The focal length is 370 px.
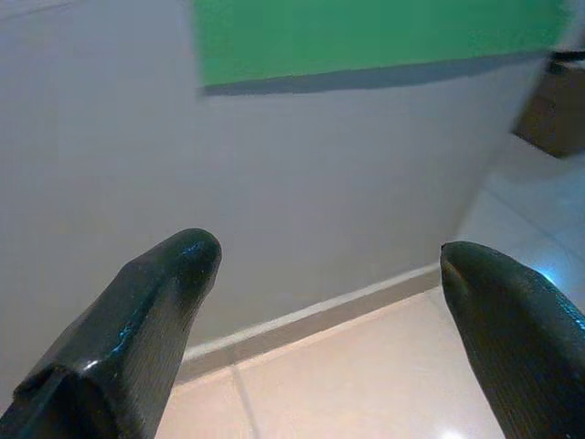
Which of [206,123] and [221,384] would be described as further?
[221,384]

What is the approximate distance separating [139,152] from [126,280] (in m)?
0.437

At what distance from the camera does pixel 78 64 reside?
0.380 m

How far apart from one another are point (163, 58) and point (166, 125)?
0.081m

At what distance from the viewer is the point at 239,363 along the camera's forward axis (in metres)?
0.892

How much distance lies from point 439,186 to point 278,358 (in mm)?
552

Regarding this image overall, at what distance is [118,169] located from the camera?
47.1 centimetres

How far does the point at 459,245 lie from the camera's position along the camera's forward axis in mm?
98

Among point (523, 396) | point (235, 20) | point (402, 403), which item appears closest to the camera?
point (523, 396)

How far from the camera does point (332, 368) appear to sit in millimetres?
906

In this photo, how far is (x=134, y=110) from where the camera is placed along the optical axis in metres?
0.431

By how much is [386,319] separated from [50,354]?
3.320 ft

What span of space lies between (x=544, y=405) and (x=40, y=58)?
460 mm

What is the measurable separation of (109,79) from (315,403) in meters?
0.773

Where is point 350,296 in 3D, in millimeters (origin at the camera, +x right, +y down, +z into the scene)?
(140, 191, 926)

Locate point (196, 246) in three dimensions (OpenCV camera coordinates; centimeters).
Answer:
(-2.4, 0.6, 9.2)

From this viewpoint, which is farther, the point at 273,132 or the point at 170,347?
the point at 273,132

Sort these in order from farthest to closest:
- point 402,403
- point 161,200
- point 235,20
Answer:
point 402,403 > point 161,200 > point 235,20

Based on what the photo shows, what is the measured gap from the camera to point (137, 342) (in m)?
0.062

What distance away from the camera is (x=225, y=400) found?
85.3 cm

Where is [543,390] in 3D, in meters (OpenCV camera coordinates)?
(0.042, 0.029, 0.062)

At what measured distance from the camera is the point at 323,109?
0.538m
